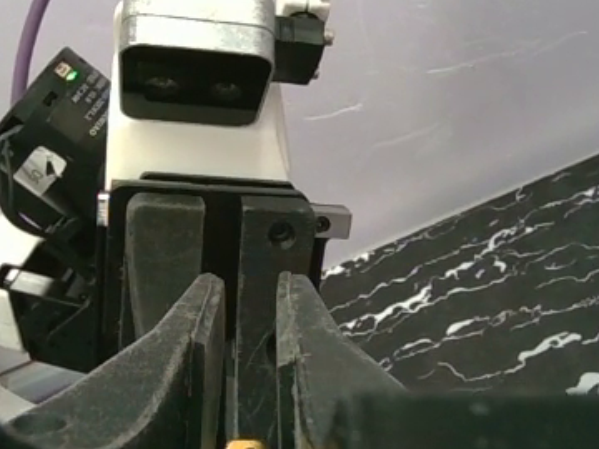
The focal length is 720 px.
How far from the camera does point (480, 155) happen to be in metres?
0.790

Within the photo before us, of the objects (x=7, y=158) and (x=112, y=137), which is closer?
(x=112, y=137)

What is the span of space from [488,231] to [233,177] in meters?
0.544

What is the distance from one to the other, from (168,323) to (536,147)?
2.406 ft

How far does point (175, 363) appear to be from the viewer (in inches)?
3.70

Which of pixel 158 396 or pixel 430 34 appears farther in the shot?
pixel 430 34

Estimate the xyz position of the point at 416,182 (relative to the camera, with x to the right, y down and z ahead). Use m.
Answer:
(0.129, -0.047, 0.800)

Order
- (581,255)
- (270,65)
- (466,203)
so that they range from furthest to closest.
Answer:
(466,203) > (581,255) > (270,65)

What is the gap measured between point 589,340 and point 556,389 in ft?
0.174

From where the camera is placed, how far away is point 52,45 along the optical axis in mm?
668

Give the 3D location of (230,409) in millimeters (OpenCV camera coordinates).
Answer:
(-19, 51, 199)

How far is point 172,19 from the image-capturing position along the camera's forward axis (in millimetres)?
189

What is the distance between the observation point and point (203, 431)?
10.6 centimetres

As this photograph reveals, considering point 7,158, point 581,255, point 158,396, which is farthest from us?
point 581,255

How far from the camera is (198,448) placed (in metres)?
0.101

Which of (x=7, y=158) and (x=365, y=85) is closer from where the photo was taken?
(x=7, y=158)

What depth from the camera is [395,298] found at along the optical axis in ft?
2.333

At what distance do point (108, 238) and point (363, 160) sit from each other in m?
0.582

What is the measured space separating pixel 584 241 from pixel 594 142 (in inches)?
5.90

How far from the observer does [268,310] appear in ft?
0.681

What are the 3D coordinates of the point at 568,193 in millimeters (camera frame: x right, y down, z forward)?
(265, -31, 716)

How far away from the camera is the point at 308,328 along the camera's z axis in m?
0.109

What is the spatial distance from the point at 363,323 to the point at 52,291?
423 mm
